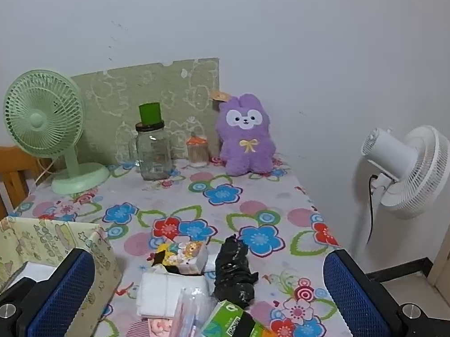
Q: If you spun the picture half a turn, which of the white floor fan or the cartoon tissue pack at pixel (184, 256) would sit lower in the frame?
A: the white floor fan
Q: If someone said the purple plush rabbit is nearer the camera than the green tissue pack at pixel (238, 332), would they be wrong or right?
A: wrong
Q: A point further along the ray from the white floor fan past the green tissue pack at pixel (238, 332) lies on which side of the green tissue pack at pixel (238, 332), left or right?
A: left
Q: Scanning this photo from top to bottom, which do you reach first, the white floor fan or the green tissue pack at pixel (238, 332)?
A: the white floor fan
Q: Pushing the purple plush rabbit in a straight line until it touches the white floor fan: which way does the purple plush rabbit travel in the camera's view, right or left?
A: right
